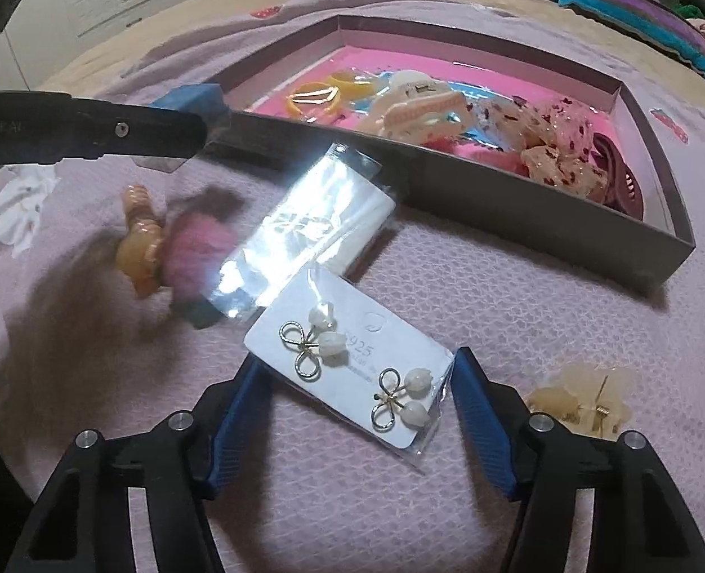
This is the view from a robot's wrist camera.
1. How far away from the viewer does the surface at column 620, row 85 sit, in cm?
20.7
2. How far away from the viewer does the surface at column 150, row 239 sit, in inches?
5.7
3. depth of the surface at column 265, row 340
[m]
0.108
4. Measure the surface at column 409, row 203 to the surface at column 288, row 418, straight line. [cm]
11.0
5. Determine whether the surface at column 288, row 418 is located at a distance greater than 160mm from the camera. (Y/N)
N.
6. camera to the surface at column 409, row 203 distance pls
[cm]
16.1
